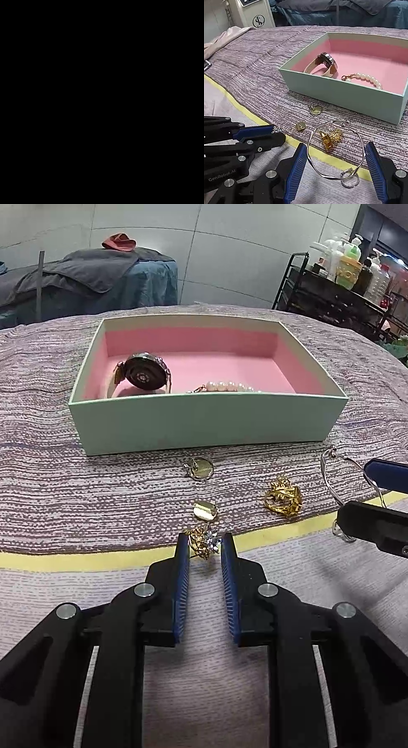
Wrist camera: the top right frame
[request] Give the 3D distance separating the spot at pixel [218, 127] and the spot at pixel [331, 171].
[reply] About 0.138m
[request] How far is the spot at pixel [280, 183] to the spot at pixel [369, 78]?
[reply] About 0.201m
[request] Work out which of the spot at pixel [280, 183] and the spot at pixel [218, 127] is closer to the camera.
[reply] The spot at pixel [280, 183]
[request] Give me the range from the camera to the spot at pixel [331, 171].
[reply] About 0.143m
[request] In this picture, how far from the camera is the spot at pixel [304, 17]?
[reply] About 1.229m
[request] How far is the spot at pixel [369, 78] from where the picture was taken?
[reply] About 0.217m
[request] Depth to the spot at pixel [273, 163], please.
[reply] About 0.171m
